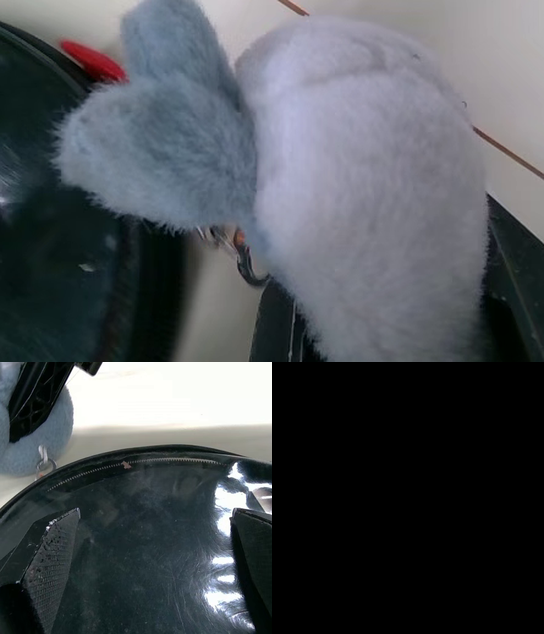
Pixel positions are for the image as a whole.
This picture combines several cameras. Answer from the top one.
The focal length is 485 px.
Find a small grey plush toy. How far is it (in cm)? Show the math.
Location: (360, 220)
Endpoints: (121, 22), (482, 294)
Apparent size = √((482 − 121)² + (294 − 22)²) = 452 px
True size ≈ 5.8 cm
Depth = focal length × true size ÷ apparent size = 485 × 5.8 ÷ 452 = 6.2 cm
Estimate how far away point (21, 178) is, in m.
0.12
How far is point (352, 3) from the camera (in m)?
0.16
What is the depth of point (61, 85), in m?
0.13
